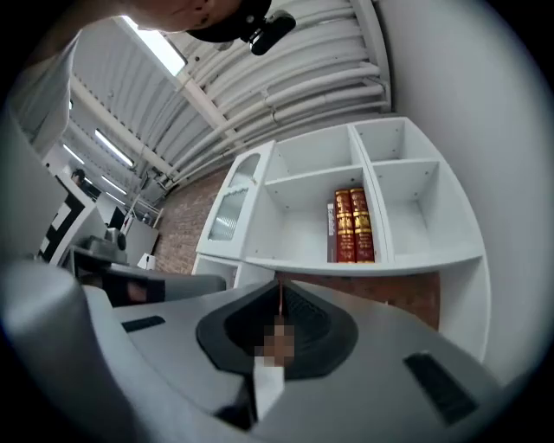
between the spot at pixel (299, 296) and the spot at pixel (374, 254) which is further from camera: The spot at pixel (374, 254) is the more distant one.
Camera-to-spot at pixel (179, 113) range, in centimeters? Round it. Looks like 136 centimeters.
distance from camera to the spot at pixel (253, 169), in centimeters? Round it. About 66 centimeters.
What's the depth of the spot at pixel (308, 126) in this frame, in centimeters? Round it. 115 centimeters, roughly.
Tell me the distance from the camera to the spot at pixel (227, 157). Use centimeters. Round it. Its depth is about 164 centimeters.
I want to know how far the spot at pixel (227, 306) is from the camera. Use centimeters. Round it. I'd say 7 centimeters.
